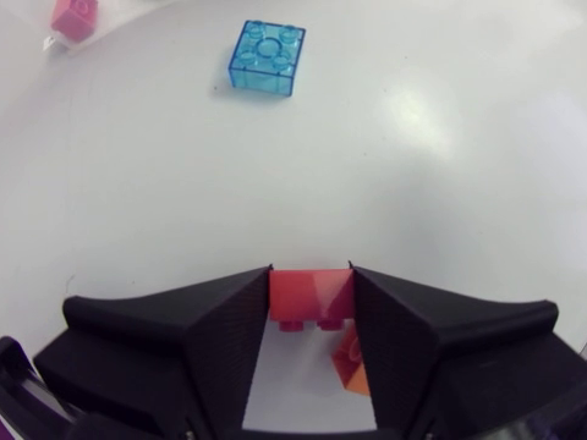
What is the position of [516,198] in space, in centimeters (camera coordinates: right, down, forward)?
(14.8, -1.1, 14.0)

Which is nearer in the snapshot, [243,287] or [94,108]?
[243,287]

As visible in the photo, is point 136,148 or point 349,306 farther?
point 136,148

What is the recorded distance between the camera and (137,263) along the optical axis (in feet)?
0.42

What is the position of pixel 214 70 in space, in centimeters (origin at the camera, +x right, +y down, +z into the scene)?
(-4.3, -7.9, 12.8)

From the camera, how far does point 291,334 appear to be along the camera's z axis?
0.13m

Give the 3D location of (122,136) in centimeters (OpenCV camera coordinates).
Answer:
(-9.4, -4.3, 12.5)

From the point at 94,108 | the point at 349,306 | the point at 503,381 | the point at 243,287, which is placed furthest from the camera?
the point at 94,108

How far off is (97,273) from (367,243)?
0.486 ft

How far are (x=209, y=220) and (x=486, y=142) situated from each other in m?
0.17

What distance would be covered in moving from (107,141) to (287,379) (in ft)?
0.53

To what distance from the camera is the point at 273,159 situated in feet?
0.43

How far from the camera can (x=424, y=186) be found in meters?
0.14

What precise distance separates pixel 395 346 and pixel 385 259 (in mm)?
80

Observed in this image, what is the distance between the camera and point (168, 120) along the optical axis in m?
0.13

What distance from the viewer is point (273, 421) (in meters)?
0.13

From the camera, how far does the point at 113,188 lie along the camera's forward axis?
0.412ft

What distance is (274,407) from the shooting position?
0.13 metres

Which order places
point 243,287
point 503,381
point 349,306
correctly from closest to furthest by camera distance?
point 503,381, point 243,287, point 349,306

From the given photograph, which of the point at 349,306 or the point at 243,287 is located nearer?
the point at 243,287

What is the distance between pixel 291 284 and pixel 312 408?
0.09 m

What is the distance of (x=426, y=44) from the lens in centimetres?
13.5

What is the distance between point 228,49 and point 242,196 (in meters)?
0.08
